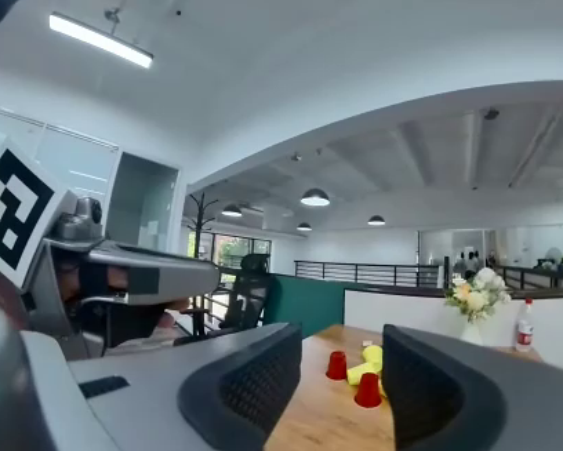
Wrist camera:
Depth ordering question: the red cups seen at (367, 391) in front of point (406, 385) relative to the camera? no
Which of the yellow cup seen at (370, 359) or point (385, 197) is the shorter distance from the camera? the yellow cup seen at (370, 359)
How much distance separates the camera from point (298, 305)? 4.4 ft
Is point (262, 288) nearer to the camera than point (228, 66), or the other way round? point (262, 288)
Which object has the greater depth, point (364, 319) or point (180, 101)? point (180, 101)
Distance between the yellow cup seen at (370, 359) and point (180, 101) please 12.5 ft
